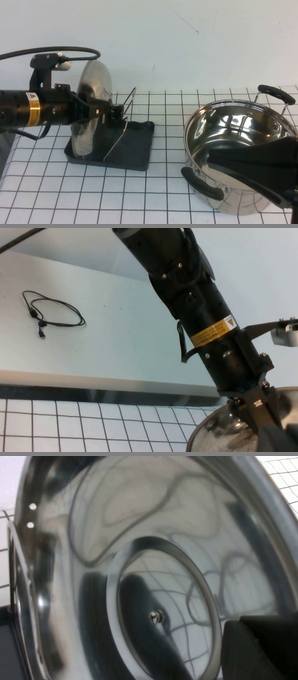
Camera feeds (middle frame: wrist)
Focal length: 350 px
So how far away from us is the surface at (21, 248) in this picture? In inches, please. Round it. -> 42 inches
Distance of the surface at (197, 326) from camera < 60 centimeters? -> yes
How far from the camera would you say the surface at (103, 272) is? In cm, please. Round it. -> 112 centimeters
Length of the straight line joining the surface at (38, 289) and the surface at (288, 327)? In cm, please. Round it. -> 66 centimeters
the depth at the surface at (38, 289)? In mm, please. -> 877 millimeters
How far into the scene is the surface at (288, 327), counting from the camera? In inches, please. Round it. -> 15 inches
